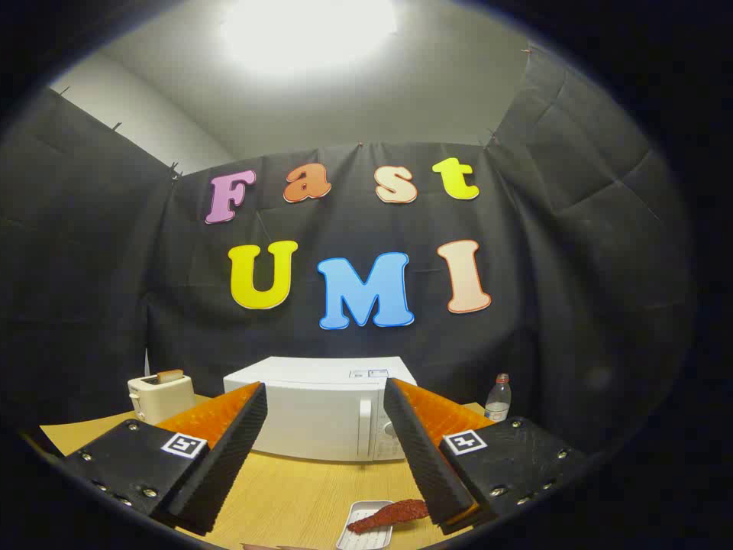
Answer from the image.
- Which of the two, the surface at (486, 165) or the white toaster located at (161, 396), is further from the camera?
- the surface at (486, 165)
- How far from the camera would you say the microwave located at (318, 416) is (millimeters)?
- 393 mm
- Let me check the distance from the white toaster located at (161, 396) to the microwave located at (318, 416). Report lengths in millimeters.
- 467 mm
